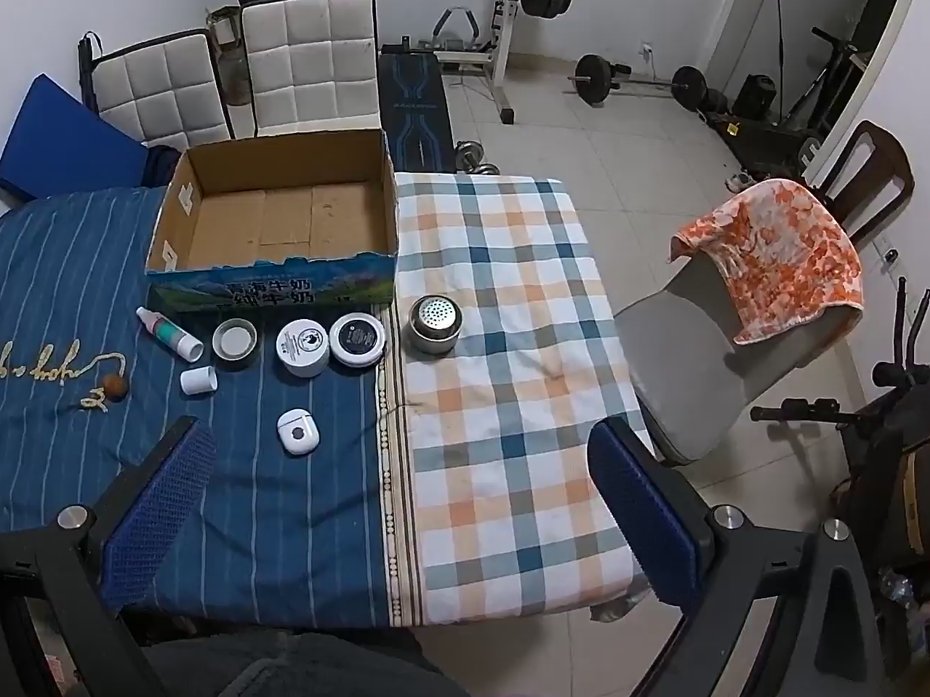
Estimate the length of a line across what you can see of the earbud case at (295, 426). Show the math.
Real size ≈ 5.5 cm
Opposite edges: (288, 411), (308, 453)
Size in the image = √((308 − 288)² + (453 − 411)²) = 47 px
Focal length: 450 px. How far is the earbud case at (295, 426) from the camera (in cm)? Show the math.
Depth = focal length × real size / size in the image = 450 × 5.5 / 47 = 52.7 cm
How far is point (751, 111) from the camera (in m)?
2.248
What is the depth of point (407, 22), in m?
2.050
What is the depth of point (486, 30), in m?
2.094
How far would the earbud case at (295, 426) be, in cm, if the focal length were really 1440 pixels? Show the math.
Depth = focal length × real size / size in the image = 1440 × 5.5 / 47 = 168.5 cm
